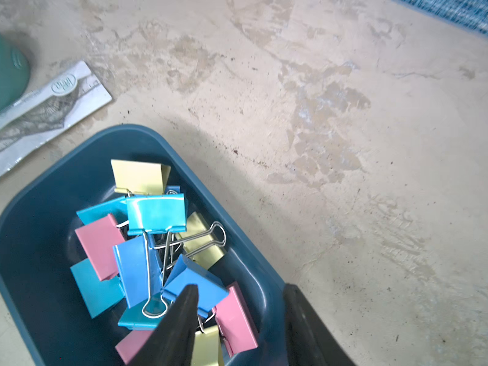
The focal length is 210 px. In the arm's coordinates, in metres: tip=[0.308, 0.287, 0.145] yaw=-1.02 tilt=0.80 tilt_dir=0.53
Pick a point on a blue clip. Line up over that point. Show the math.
Blue clip: at (103, 294)
Where the gripper would land: (240, 276)
Offset right in the image ≈ -0.129 m
Offset up in the image ≈ -0.015 m
Image right, in the arm's axes = (cos(yaw), sin(yaw)) = (cos(-1.02), sin(-1.02)) = (0.523, -0.852)
Image up, in the arm's axes = (-sin(yaw), cos(yaw)) = (0.852, 0.523)
Move = offset right × image right + offset up × image up = -0.129 × (0.523, -0.852) + (-0.015) × (0.852, 0.523) = (-0.080, 0.102) m
New position = tip + move = (0.308, 0.287) + (-0.080, 0.102) = (0.228, 0.389) m
Length of the move = √((-0.080)² + 0.102²) = 0.130 m
Lined up already (within 0.02 m)? 0.130 ≥ 0.02, so no
